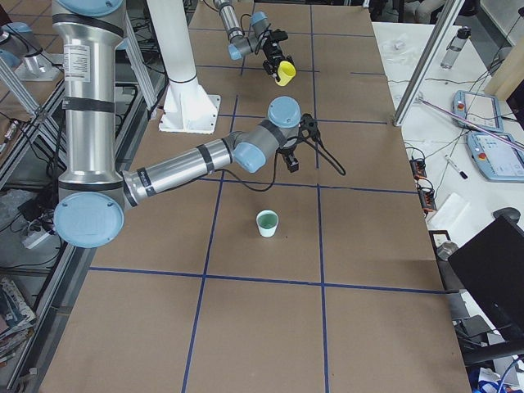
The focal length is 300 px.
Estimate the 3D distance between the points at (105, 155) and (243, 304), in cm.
62.7
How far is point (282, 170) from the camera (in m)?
1.280
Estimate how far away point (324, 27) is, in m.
1.968
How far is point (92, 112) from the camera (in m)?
0.567
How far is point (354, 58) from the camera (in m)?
1.780
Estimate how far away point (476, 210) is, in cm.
129.1
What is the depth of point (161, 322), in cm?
93.7
